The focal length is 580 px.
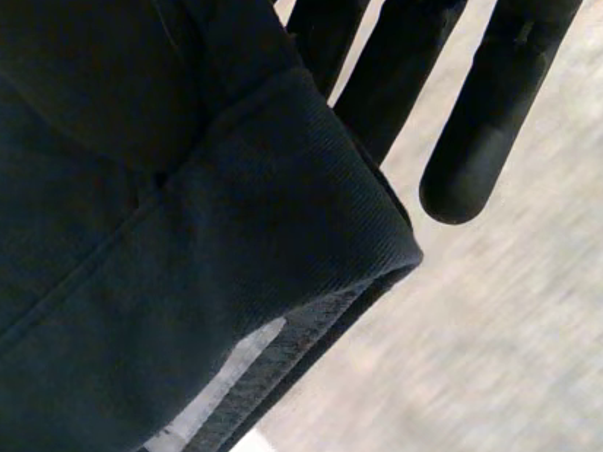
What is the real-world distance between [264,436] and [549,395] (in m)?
0.324

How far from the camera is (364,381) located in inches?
26.33

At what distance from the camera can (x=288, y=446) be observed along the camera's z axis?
694 mm

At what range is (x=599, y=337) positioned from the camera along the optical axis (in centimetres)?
60.3

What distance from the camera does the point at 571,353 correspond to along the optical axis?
23.99 inches

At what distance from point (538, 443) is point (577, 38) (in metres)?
0.432

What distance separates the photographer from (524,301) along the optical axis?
0.625 m

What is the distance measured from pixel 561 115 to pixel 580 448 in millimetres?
345

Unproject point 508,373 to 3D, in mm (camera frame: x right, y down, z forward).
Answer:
(219, 157, 626)

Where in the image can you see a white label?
(219, 390)

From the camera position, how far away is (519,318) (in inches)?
24.63

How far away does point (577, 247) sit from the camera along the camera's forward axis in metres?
0.613

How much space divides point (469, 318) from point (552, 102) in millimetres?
251

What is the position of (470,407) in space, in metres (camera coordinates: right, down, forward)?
(0.182, 0.195, 0.635)

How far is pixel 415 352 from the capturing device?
0.654 metres
